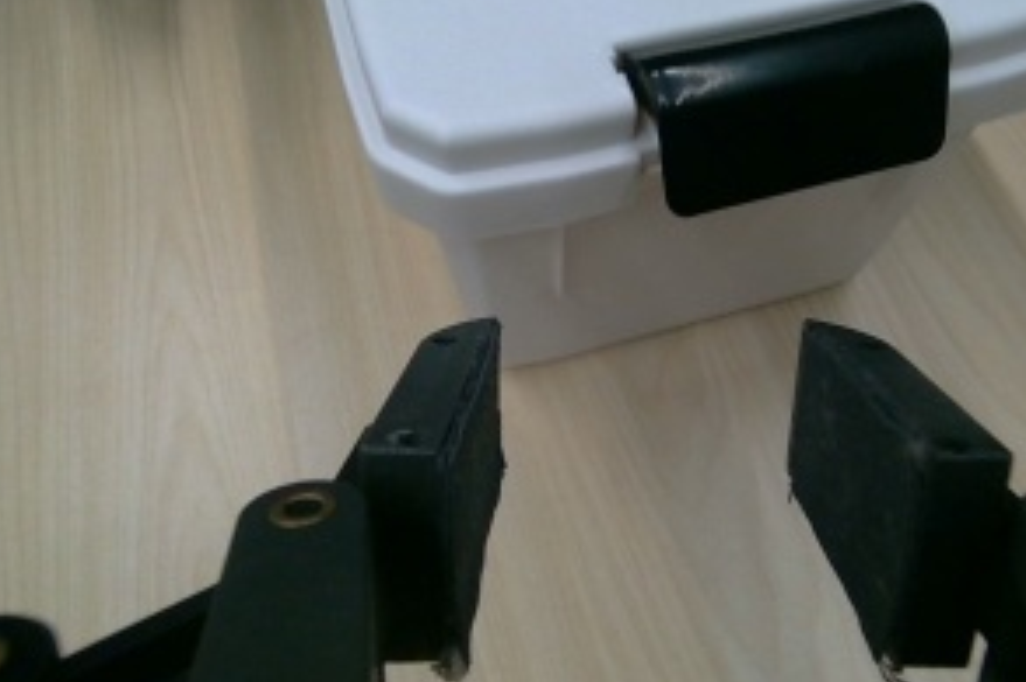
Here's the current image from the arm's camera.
**Question:** narrower than 17mm, the black latch?
**Answer:** Nope

**Question:** How far off is the black latch from whoever took this picture? I need it in mm.
**Answer:** Roughly 156mm

